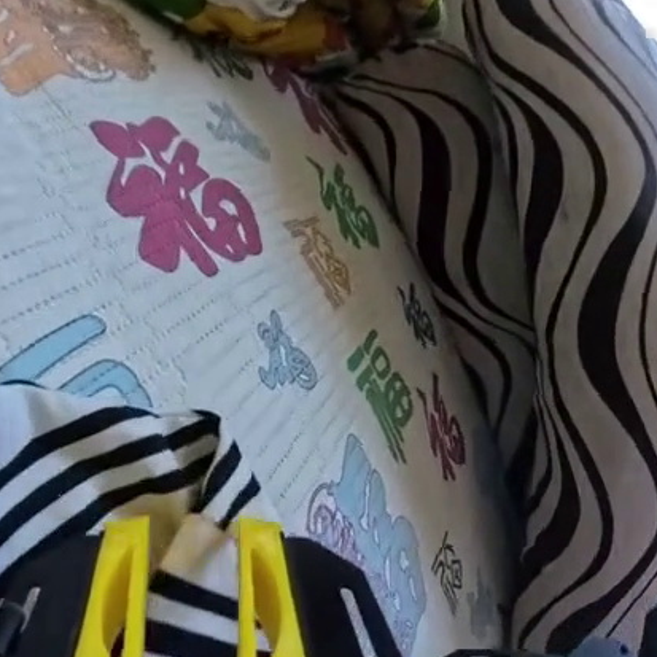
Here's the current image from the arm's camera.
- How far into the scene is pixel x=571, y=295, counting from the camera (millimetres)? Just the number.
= 405
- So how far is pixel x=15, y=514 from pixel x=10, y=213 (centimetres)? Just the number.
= 13.8
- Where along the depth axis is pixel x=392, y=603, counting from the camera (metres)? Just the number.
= 0.279
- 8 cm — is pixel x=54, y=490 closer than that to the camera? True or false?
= false
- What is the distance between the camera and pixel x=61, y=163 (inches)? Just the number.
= 8.3
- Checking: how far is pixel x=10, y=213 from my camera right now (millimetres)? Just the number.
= 173
